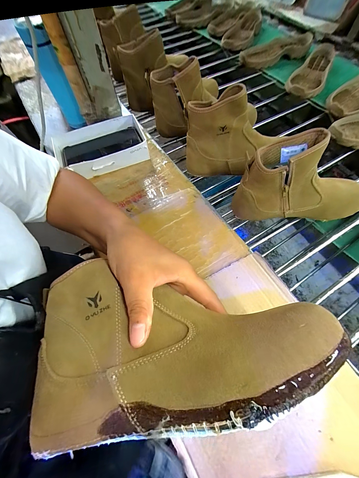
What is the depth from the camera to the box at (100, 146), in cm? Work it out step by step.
Opposite edges: (58, 161), (144, 134)
Actual span across the view ≈ 20.1 cm
Span in pixels = √((144 − 58)² + (161 − 134)²) = 90 px
Focal length ≈ 200 px
Distance from the camera = focal length × actual span ÷ span in pixels = 200 × 20.1 ÷ 90 = 44.7 cm
